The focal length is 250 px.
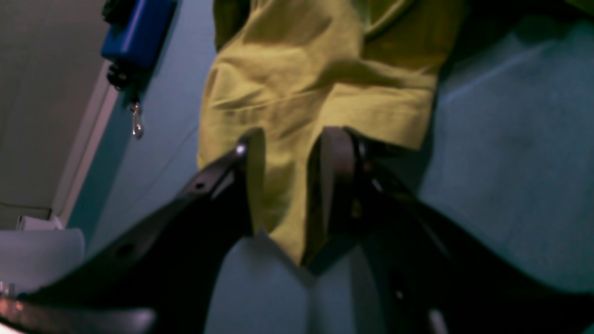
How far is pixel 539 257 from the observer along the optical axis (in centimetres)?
9.4

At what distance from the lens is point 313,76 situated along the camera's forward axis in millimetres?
141

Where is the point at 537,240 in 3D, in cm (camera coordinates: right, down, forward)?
(9.0, 2.7, 9.5)

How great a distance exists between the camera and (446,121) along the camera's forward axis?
121mm

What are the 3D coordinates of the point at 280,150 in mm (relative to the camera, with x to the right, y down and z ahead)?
(-13, -12, 150)

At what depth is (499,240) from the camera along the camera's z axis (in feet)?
0.33

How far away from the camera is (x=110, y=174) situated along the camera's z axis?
345 millimetres

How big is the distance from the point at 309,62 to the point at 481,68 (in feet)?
0.28

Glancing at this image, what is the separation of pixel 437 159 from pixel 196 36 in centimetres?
28.5

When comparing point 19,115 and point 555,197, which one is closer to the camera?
point 555,197

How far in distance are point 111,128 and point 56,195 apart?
0.17 m

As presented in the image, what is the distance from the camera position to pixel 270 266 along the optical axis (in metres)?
0.16

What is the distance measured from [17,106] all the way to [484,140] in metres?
0.58

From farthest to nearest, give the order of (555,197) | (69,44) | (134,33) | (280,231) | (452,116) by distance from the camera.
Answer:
1. (69,44)
2. (134,33)
3. (280,231)
4. (452,116)
5. (555,197)

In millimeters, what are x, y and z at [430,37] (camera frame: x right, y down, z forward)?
(64, -66, 124)

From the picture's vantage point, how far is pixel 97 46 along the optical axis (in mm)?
416

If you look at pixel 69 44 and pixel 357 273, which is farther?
pixel 69 44

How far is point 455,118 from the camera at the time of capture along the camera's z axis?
11.9 cm

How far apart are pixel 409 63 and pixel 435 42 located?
1.5 centimetres

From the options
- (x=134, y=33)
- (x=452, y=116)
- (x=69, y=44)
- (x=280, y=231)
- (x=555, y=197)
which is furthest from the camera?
(x=69, y=44)

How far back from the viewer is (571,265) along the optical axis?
0.290 ft

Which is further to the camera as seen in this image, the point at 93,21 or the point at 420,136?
the point at 93,21

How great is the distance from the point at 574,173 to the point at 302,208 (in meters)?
0.11
